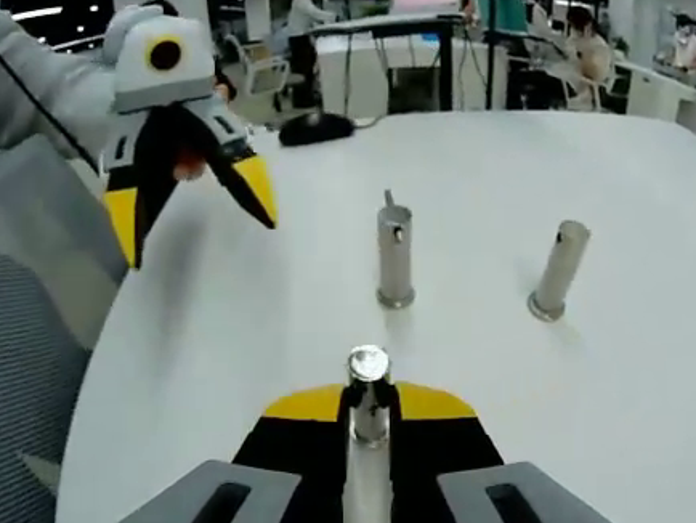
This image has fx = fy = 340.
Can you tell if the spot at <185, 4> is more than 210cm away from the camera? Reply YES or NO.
YES
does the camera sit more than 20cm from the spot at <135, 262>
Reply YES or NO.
NO
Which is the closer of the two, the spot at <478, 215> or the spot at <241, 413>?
the spot at <241, 413>
